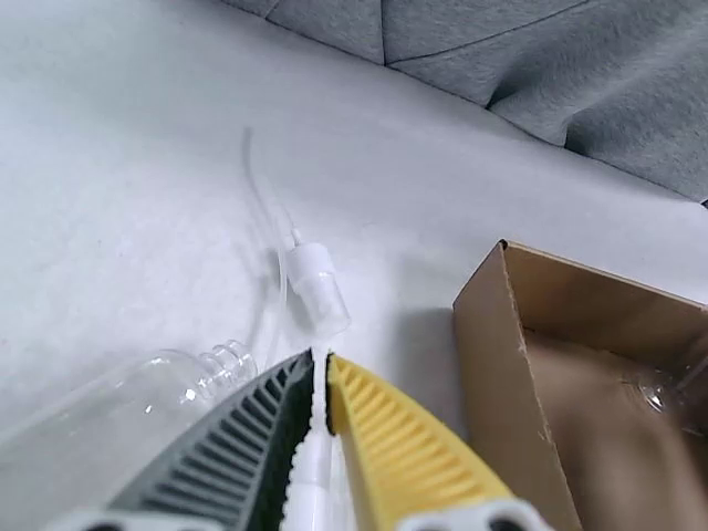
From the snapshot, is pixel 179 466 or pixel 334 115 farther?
pixel 334 115

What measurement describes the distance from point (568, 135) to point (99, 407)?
418 mm

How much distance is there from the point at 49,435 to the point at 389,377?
0.458 feet

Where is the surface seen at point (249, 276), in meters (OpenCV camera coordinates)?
(-0.054, 0.004, 0.254)

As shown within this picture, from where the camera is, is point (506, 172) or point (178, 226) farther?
point (506, 172)

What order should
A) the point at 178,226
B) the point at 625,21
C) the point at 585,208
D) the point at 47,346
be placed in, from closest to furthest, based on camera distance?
the point at 47,346
the point at 178,226
the point at 625,21
the point at 585,208

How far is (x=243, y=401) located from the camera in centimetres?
10.9

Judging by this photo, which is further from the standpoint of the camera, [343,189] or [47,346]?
[343,189]

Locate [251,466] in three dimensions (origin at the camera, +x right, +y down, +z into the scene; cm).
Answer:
(-1.9, 3.5, 8.9)

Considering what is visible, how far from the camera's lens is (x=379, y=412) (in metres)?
0.111

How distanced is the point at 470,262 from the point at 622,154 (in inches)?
8.85

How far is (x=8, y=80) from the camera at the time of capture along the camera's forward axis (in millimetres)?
300

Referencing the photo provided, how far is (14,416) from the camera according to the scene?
179 mm

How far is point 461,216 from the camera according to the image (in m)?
0.345

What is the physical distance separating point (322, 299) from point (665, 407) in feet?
0.663

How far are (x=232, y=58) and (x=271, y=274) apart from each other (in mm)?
223

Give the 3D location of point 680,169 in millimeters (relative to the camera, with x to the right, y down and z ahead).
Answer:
(281, -84, 431)

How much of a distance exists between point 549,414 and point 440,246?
11.6 centimetres

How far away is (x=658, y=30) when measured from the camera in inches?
12.62

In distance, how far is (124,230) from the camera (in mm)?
250

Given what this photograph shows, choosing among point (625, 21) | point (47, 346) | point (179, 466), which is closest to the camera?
point (179, 466)

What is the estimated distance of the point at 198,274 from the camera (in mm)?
245

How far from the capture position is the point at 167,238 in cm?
25.4
